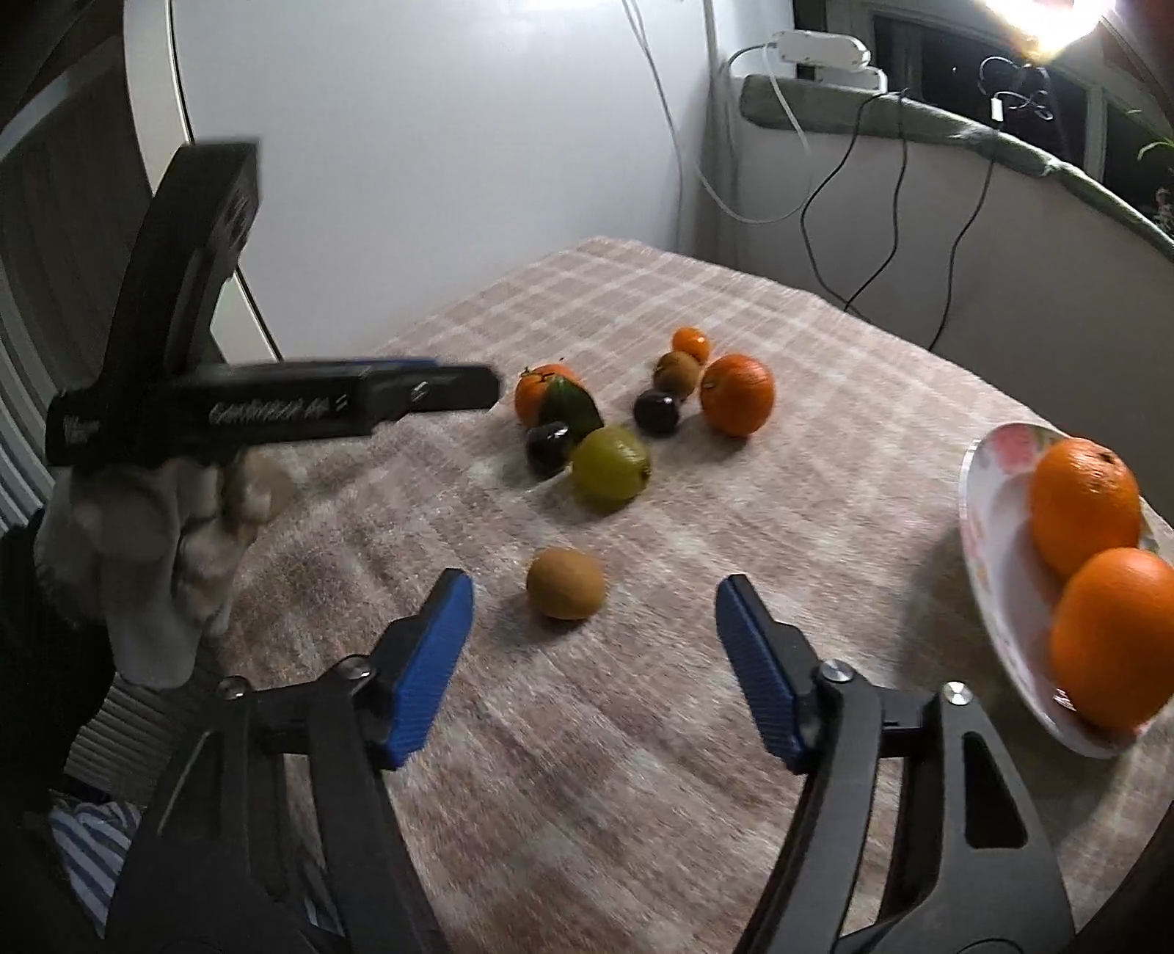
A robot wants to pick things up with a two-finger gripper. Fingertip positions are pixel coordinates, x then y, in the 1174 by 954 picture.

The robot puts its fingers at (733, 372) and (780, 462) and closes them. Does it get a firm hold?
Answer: Yes

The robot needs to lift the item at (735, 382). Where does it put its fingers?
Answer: [[677, 416], [788, 409]]

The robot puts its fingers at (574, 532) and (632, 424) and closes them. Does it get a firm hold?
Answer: Yes

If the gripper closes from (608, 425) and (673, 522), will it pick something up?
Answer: No

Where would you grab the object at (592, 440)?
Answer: [[551, 484], [673, 473]]

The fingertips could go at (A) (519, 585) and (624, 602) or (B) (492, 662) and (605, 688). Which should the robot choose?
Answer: A

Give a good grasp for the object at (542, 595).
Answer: [[507, 612], [632, 576]]

